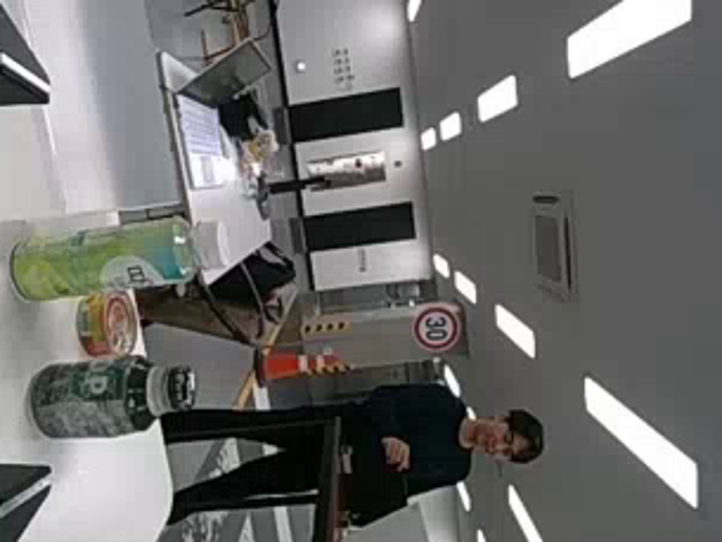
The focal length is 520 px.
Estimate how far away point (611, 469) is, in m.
3.582
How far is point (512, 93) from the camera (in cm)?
455.7
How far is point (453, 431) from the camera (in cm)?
203.8
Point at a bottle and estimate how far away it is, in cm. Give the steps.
Position in the image: (152, 254)
Endpoints: (13, 273), (226, 243)
Apparent span = √((226 − 13)² + (273 − 243)²) = 215 px
True span ≈ 18.1 cm
Distance from the camera = focal length × true span ÷ apparent span = 520 × 18.1 ÷ 215 = 43.8 cm
